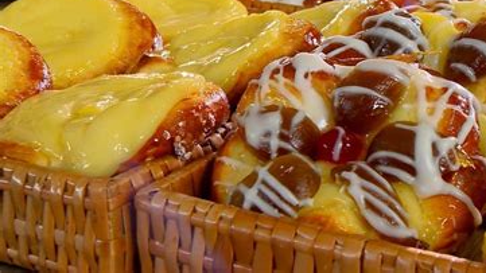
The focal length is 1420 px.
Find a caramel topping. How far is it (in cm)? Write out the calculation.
Position in the image: (279, 187)
Edge pixels: (230, 202), (318, 174)
Span in pixels = √((318 − 230)² + (202 − 174)²) = 92 px
Physical span ≈ 4.0 cm
Distance from the camera = focal length × physical span ÷ span in pixels = 1420 × 4.0 ÷ 92 = 61.7 cm
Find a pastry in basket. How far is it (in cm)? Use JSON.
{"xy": [358, 151], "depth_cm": 63.1}
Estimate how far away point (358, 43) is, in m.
0.72
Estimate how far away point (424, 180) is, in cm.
61.4
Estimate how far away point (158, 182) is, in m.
0.64
